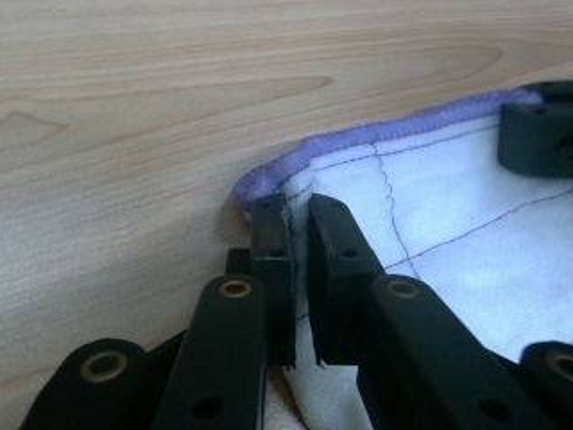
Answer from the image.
From the lens, the surface at (538, 110) is about 0.133 m away.
The z-distance from the camera to the surface at (176, 68) is 0.125 m.
In terms of distance to the camera, between the surface at (273, 391) and the surface at (529, 233) the larger belongs to the surface at (529, 233).
